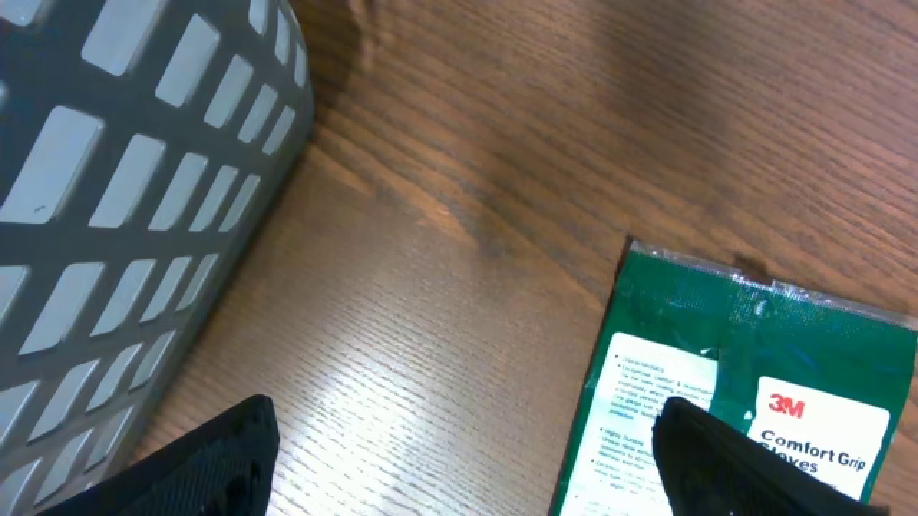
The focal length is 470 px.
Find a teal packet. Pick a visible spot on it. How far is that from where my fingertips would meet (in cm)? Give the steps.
Where the fingertips would meet: pixel (457, 423), depth ≈ 9.5 cm
Teal packet: pixel (785, 357), depth ≈ 21.4 cm
Forward = object depth - fingertip depth = 21.4 - 9.5 = 11.9 cm
Right of the fingertips ≈ 15.1 cm
Down from the fingertips ≈ 1.2 cm
Total distance = sqrt(forward^2 + right^2 + down^2) = sqrt(11.9^2 + 15.1^2 + 1.2^2) = 19.3 cm
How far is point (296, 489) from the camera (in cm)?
23.6
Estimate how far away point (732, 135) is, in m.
0.23
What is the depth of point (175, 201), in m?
0.14
